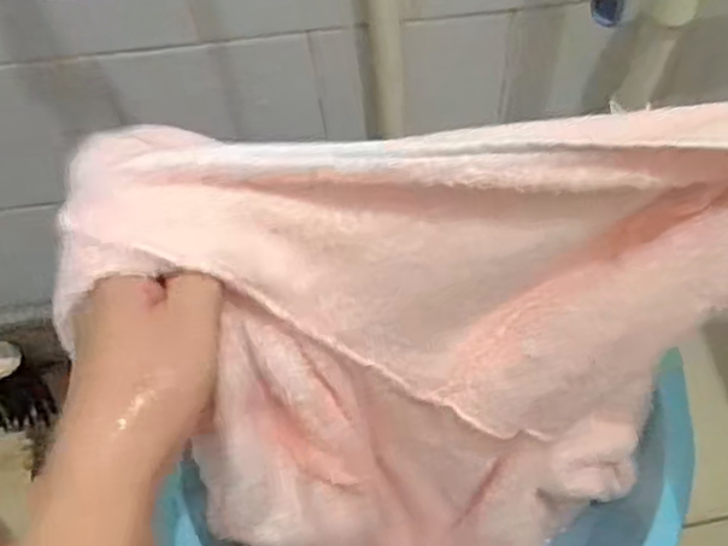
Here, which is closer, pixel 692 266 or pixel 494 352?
pixel 692 266

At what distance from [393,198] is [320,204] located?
3.2cm

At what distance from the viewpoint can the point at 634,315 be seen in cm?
35.6

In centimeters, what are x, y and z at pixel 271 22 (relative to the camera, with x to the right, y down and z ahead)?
(-6.2, -17.5, 56.9)

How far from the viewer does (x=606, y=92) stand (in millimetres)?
617

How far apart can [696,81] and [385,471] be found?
46.9 centimetres

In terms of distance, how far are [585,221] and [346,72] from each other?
0.304 metres

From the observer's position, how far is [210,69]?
607 millimetres

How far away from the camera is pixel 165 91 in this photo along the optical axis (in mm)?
619

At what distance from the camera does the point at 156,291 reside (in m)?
0.321

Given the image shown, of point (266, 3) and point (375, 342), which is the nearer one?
point (375, 342)

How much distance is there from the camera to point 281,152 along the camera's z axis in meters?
0.329

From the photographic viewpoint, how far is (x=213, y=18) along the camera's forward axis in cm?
56.6

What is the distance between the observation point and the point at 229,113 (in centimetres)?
63.7

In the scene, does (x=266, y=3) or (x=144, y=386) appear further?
(x=266, y=3)

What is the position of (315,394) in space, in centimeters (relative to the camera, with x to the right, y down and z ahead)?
(-2.5, 6.3, 39.8)

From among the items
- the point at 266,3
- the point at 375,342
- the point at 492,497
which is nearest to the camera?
the point at 375,342

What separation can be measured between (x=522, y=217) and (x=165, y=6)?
32.9cm

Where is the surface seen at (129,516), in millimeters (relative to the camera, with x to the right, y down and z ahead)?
(-88, 92, 297)

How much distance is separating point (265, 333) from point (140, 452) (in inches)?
3.61

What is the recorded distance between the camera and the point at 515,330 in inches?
16.04

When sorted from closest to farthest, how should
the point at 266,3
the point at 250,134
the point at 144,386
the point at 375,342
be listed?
the point at 144,386 → the point at 375,342 → the point at 266,3 → the point at 250,134

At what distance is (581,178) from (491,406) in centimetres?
16.0
